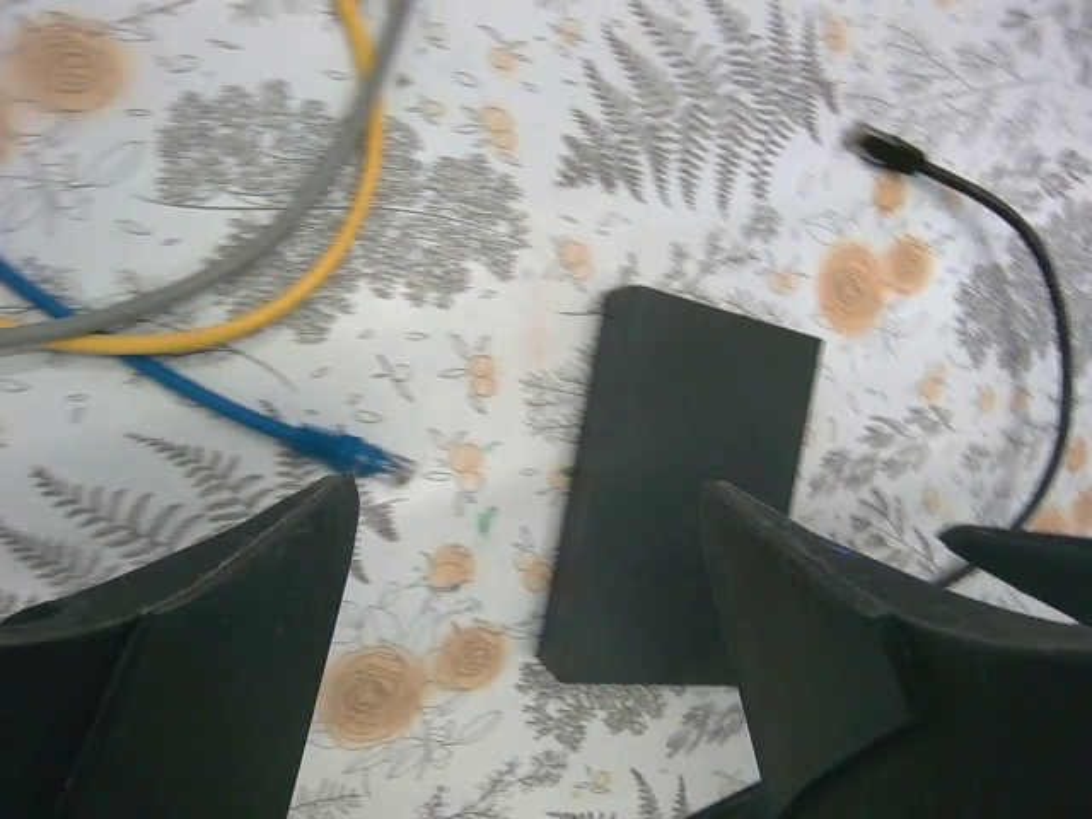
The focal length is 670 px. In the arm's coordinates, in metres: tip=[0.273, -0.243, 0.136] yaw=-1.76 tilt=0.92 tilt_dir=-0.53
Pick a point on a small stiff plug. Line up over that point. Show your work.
Small stiff plug: pixel (881, 149)
Where the gripper would land: (408, 453)
Offset right in the image: about 0.229 m
Offset up in the image: about 0.144 m
Image right, in the arm's axes = (cos(yaw), sin(yaw)) = (cos(-1.76), sin(-1.76)) = (-0.188, -0.982)
Image up, in the arm's axes = (-sin(yaw), cos(yaw)) = (0.982, -0.188)
Move = offset right * image right + offset up * image up = 0.229 * (-0.188, -0.982) + 0.144 * (0.982, -0.188) = (0.098, -0.252) m
Target = tip + move = (0.273, -0.243) + (0.098, -0.252) = (0.371, -0.495) m
Distance to move = sqrt(0.098^2 + (-0.252)^2) = 0.270 m
Lined up before moving (within 0.02 m)? 0.270 >= 0.02, so no
